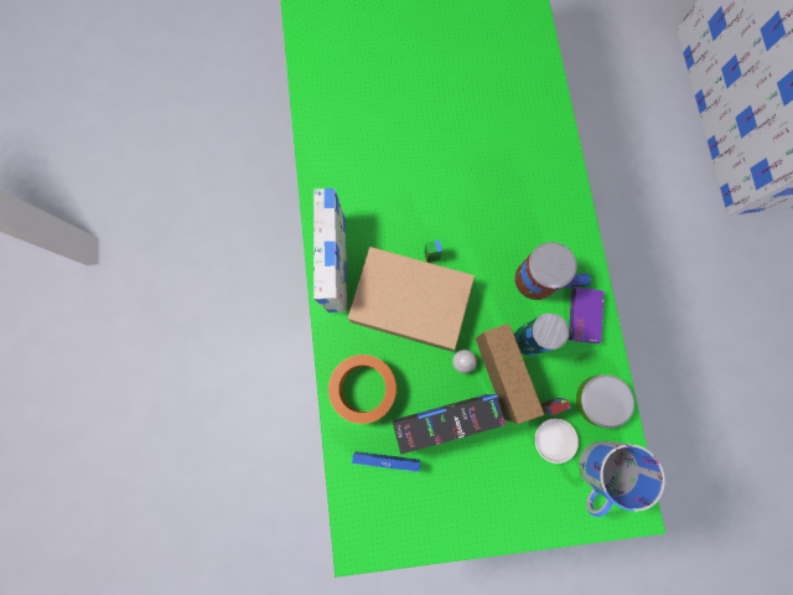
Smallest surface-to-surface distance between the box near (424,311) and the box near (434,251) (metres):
0.013
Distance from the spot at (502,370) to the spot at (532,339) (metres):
0.065
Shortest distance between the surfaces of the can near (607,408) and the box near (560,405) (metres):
0.028
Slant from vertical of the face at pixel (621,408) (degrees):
90
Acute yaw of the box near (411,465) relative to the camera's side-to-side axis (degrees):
7
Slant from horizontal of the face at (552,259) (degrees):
0
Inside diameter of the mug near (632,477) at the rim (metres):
0.085
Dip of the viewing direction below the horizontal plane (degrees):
79
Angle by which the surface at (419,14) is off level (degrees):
0
